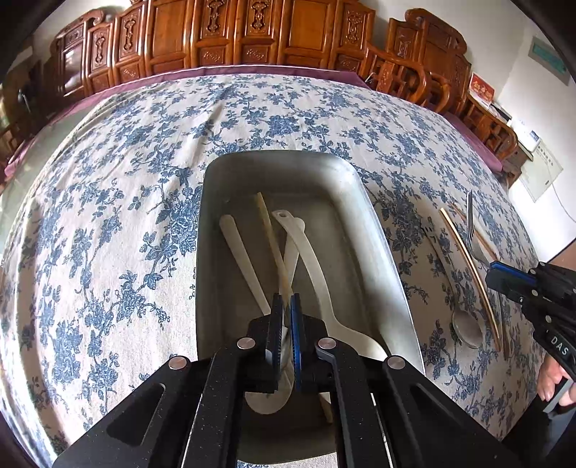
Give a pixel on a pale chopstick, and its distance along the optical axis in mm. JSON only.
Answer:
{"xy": [270, 230], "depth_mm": 185}

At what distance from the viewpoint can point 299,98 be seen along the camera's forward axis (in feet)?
1.17

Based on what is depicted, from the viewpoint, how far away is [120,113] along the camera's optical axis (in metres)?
0.30

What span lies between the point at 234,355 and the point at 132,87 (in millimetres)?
1207

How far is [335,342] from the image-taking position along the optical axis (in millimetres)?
77

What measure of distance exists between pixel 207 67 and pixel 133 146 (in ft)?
2.87

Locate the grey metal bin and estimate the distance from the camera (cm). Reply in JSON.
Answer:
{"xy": [378, 252], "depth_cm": 14.8}

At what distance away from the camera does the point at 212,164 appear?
0.15 meters

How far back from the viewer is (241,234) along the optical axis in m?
0.18

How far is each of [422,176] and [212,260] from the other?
31.0 cm

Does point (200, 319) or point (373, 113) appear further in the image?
point (373, 113)

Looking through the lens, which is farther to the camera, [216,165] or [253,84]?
[253,84]

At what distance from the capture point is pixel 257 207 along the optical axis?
0.20 m

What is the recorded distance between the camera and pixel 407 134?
1.158 feet

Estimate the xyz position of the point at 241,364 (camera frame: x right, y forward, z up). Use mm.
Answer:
(-16, 68, -42)

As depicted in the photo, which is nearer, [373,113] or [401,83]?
[373,113]

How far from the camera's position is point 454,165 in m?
0.33

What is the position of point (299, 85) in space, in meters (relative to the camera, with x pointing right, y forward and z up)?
(0.026, 0.400, 0.354)

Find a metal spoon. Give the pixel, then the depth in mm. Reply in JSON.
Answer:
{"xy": [466, 328], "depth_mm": 162}
